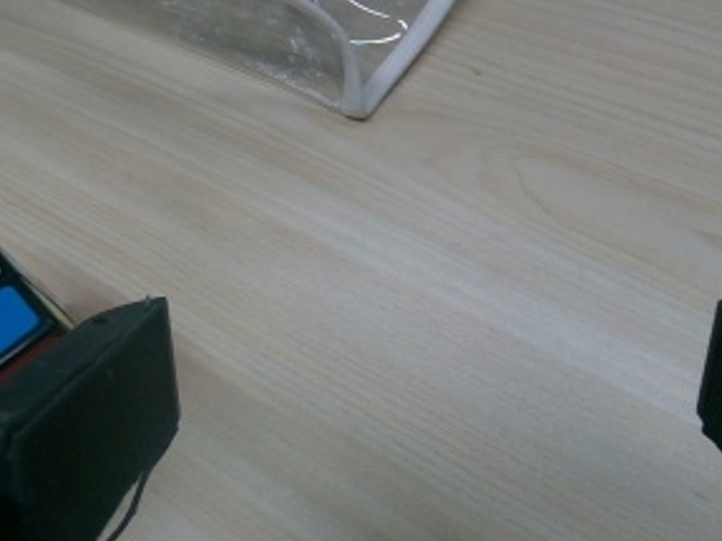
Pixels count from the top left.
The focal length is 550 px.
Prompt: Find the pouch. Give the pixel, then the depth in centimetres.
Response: (270, 21), 26.7 centimetres

